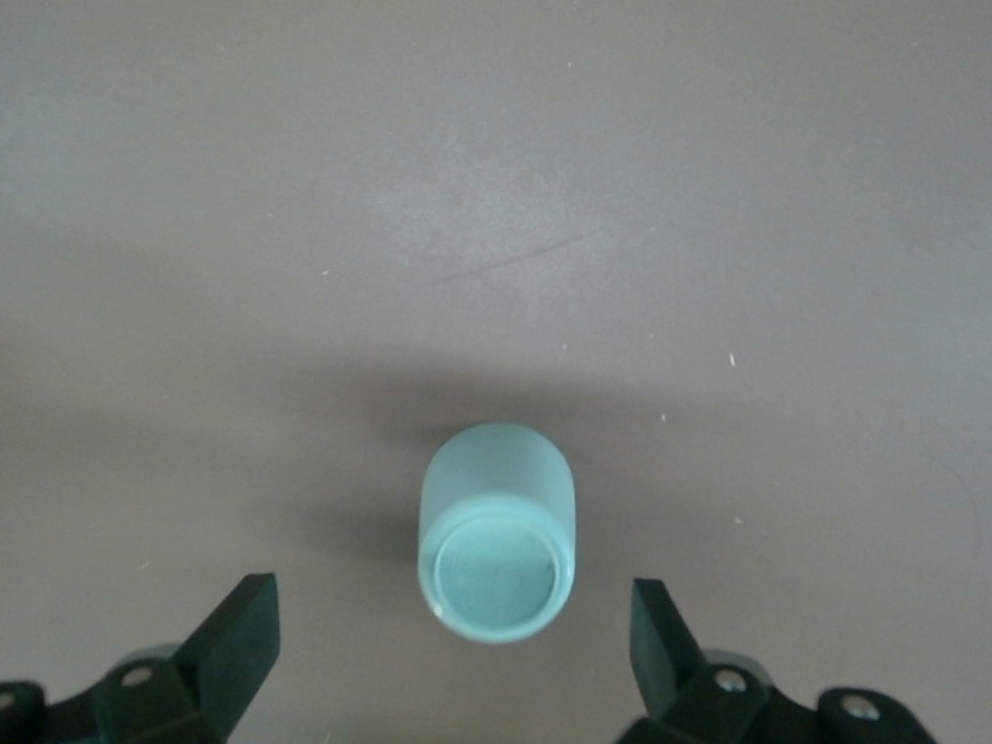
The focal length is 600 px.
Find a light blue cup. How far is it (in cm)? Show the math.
Pixel: (498, 502)
Opposite edges: (420, 533), (574, 533)
Size in the image = 574 - 420 = 154 px
Actual size ~ 5.6 cm
Distance from the camera = focal length * actual size / size in the image = 600 * 5.6 / 154 = 21.8 cm
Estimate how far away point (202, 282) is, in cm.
28.4
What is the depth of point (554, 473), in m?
0.263
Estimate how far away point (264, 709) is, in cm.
31.0
